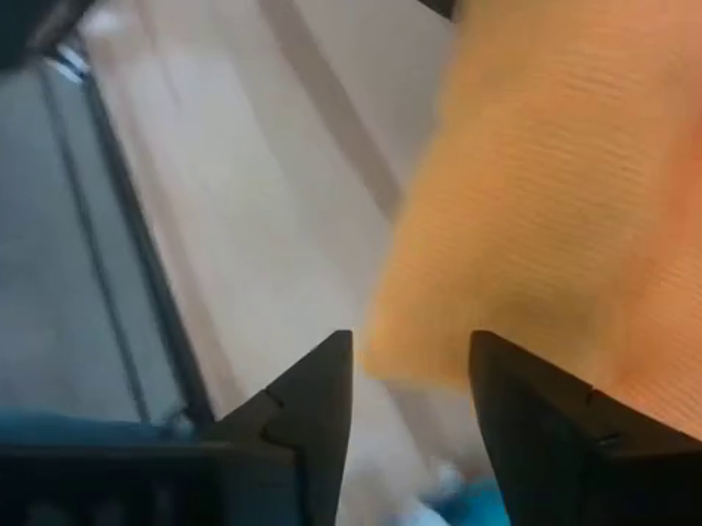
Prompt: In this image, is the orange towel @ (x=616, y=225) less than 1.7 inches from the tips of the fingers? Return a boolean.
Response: False

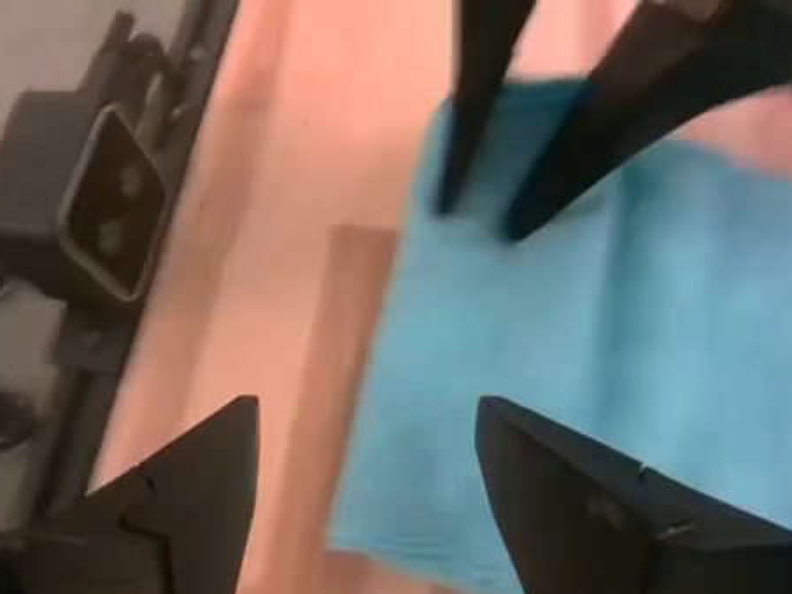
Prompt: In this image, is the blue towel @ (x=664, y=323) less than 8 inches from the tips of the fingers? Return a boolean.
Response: True

